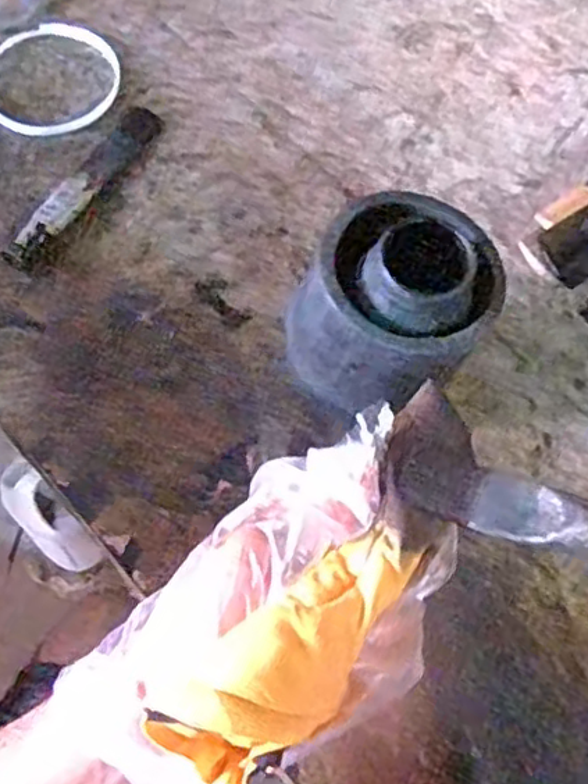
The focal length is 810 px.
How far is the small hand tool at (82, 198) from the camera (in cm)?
55.8
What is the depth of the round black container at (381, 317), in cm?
46.7
